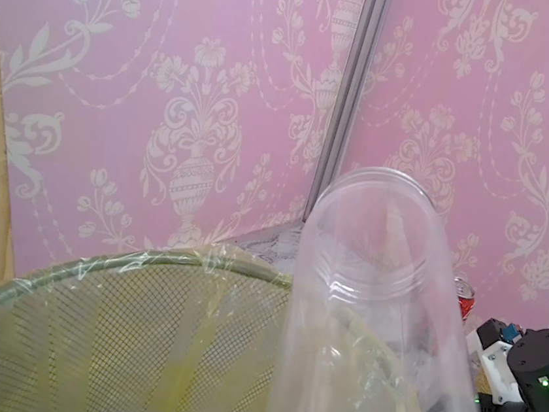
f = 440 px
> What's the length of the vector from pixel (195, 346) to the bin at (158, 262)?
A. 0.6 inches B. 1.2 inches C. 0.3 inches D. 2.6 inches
D
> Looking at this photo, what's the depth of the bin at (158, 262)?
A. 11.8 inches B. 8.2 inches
A
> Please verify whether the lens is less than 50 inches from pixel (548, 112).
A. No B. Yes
B
